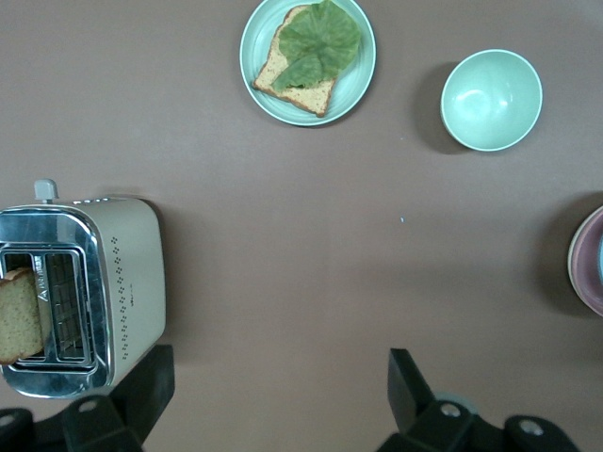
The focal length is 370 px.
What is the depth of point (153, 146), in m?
0.584
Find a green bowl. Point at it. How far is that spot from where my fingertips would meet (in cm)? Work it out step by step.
Where the fingertips would meet: at (281, 368), depth ≈ 16.4 cm
Green bowl: at (491, 105), depth ≈ 53.4 cm
Ahead = object depth - fingertip depth = 53.4 - 16.4 = 37.0 cm
Right of the fingertips ≈ 28.5 cm
Down from the fingertips ≈ -24.5 cm
Straight-line distance = √(ahead² + right² + down²) = √(37.0² + 28.5² + (-24.5)²) = 52.7 cm
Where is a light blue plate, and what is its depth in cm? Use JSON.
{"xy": [352, 84], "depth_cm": 54.2}
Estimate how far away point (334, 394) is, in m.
0.628
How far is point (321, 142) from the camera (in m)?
0.568
